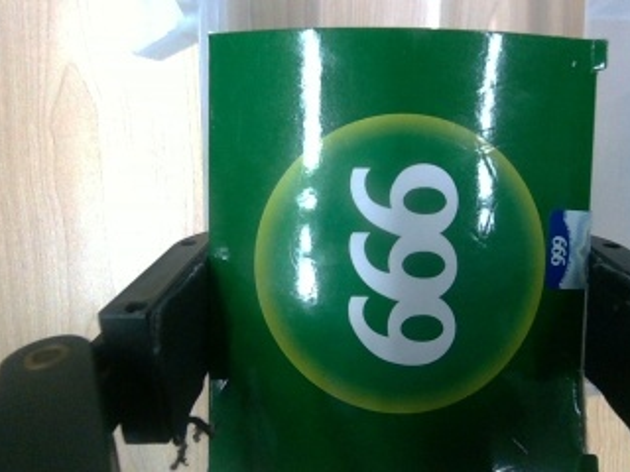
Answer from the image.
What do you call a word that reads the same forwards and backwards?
A palindrome
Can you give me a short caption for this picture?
A robot's black gripper holds a glossy item over a light wood-grain surface.
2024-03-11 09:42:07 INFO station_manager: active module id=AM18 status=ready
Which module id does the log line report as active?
AM18
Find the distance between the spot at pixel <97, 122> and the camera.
221 millimeters
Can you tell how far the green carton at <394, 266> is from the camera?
71 millimeters
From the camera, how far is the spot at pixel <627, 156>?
239 millimeters
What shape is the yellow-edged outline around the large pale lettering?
A circle
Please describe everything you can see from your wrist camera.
A shiny green package with large pale characters inside a yellow-edged ring fills most of the view, with black gripper fingers on either side. A small blue and white label sits near its right edge. Behind it are a pale wood-grain surface and something see-through.
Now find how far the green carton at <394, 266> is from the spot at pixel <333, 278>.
11 millimeters
